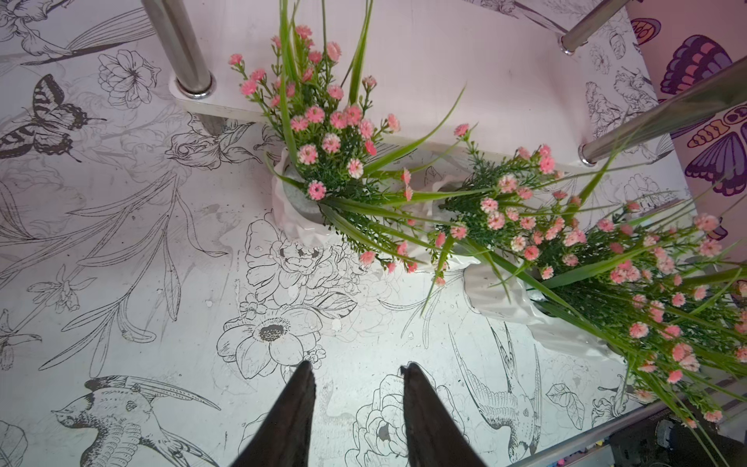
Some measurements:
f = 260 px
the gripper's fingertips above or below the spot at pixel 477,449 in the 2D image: above
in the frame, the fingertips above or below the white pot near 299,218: below
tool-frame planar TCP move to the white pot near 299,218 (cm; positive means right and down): (-4.9, -0.1)
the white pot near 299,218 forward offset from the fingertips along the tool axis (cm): 12.7
